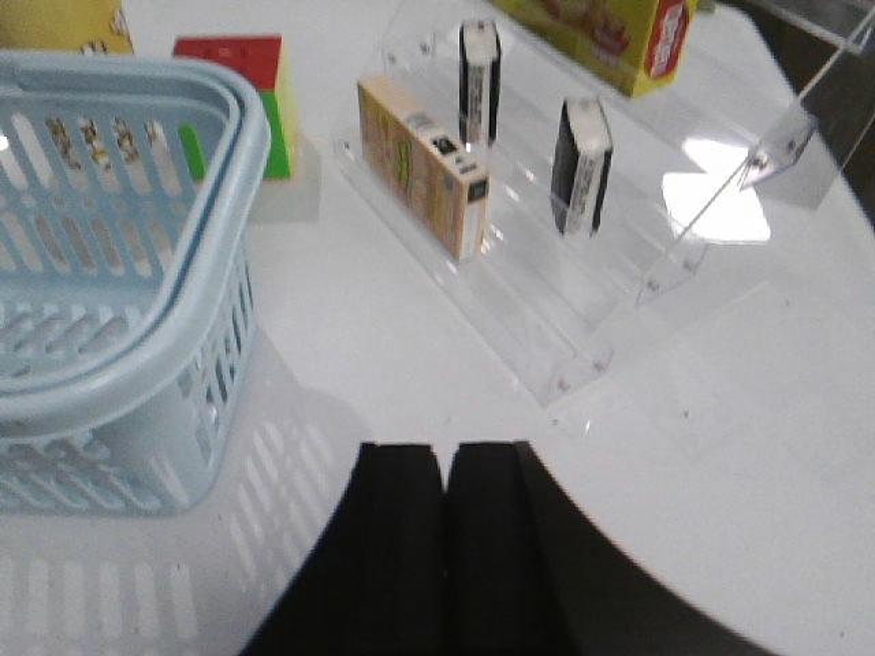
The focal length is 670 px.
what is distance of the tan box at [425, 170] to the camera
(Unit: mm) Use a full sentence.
The distance between the lens and the tan box at [425, 170] is 505 mm.

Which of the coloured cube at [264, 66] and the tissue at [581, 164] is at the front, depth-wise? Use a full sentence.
Of the coloured cube at [264, 66] and the tissue at [581, 164], the one in front from the camera's view is the tissue.

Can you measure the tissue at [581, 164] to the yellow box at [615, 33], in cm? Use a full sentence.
The estimated distance from the yellow box at [615, 33] to the tissue at [581, 164] is 8.9 cm.

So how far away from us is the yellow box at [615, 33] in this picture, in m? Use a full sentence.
From the viewpoint of this photo, the yellow box at [615, 33] is 0.418 m away.

